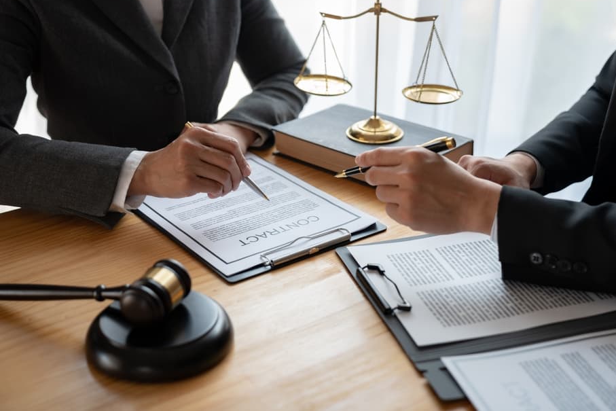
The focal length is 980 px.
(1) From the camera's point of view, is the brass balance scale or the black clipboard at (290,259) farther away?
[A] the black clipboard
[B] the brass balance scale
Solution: [B] the brass balance scale
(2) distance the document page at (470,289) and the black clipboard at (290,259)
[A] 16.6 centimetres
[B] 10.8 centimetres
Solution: [A] 16.6 centimetres
